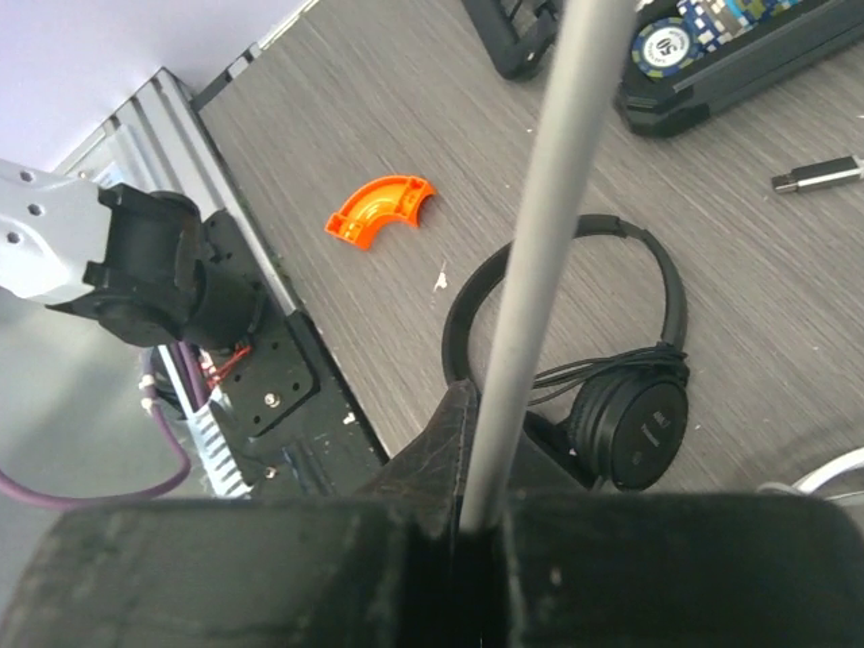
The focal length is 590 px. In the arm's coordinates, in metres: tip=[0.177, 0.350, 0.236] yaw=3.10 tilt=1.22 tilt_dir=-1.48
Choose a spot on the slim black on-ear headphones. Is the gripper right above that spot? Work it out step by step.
Slim black on-ear headphones: at (624, 425)
Spot straight below the gripper: (608, 474)
Gap right in the image ~ 0.018 m
Gap up in the image ~ 0.019 m
Image right, in the arm's axes = (cos(yaw), sin(yaw)) = (cos(3.10), sin(3.10)) = (-0.999, 0.042)
Image up, in the arm's axes = (-sin(yaw), cos(yaw)) = (-0.042, -0.999)
Move = gap right * image right + gap up * image up = 0.018 * (-0.999, 0.042) + 0.019 * (-0.042, -0.999) = (-0.019, -0.018) m
Target = tip + move = (0.177, 0.350) + (-0.019, -0.018) = (0.158, 0.332) m
Length of the move = sqrt((-0.019)**2 + (-0.018)**2) = 0.026 m
Lined up (within 0.02 m)? 0.026 >= 0.02, so no
